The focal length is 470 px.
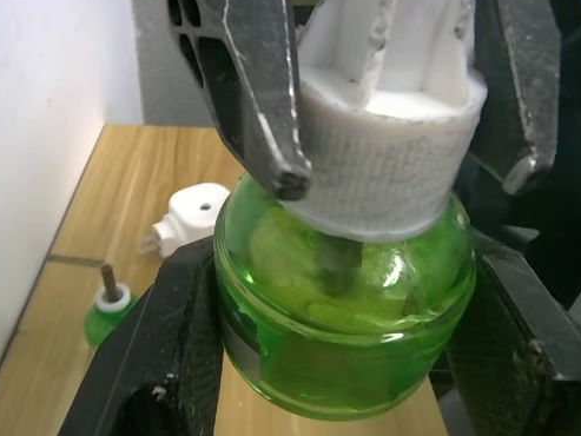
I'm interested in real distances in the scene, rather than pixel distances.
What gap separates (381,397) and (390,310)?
19 millimetres

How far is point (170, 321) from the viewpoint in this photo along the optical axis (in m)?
0.065

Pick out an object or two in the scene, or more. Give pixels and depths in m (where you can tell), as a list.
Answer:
- mosquito repellent heater [195,218]
- white cap [391,121]: 0.054 m

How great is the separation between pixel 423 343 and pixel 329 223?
0.079ft

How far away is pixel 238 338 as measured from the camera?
0.073 metres

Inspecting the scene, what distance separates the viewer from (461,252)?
6.9 cm

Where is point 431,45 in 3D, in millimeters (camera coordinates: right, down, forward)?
(16, -20, 52)

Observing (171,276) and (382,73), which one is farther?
(171,276)

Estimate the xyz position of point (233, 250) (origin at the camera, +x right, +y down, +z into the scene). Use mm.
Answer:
(-8, 5, 70)

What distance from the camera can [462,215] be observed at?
0.072 meters

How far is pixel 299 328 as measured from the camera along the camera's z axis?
64 mm

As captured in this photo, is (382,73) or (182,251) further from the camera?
(182,251)

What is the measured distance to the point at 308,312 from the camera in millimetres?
64

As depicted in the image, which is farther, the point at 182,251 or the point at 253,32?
the point at 182,251

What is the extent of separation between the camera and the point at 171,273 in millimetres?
75

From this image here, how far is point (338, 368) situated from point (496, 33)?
0.169 ft

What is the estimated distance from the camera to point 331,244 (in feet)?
0.205

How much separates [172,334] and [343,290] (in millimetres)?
24
